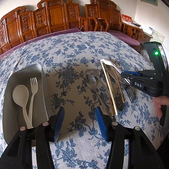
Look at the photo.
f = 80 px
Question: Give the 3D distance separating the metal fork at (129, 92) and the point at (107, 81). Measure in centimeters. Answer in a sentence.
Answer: The metal fork at (129, 92) and the point at (107, 81) sit about 7.8 centimeters from each other.

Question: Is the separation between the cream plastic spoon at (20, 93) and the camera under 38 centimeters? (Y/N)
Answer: Y

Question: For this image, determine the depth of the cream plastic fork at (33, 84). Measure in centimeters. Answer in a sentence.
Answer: Looking through the camera, the cream plastic fork at (33, 84) is about 19.6 centimeters away.

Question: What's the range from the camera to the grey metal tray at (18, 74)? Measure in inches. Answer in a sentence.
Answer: From the viewpoint of this photo, the grey metal tray at (18, 74) is 7.1 inches away.

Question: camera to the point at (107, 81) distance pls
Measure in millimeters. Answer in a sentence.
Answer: The z-distance from the camera to the point at (107, 81) is 220 millimeters.

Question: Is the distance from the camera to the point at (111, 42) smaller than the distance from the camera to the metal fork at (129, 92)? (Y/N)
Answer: N

